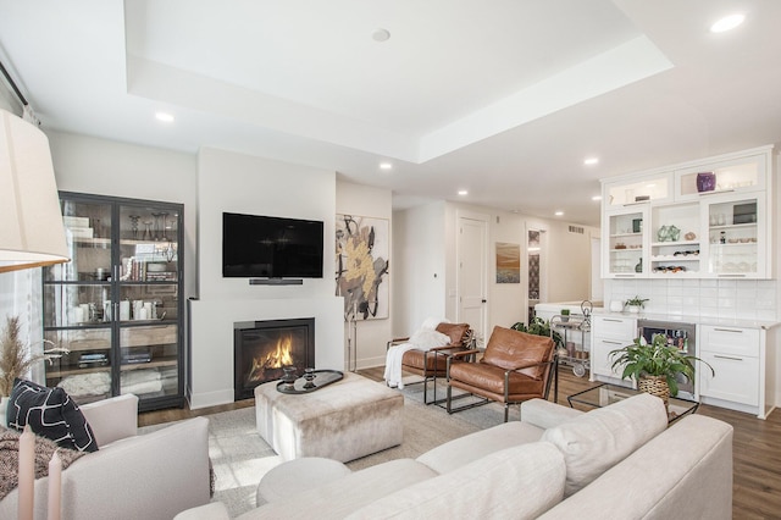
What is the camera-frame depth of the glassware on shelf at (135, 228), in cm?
371.1
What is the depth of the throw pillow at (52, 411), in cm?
151.6
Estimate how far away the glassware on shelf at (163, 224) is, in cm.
384.4
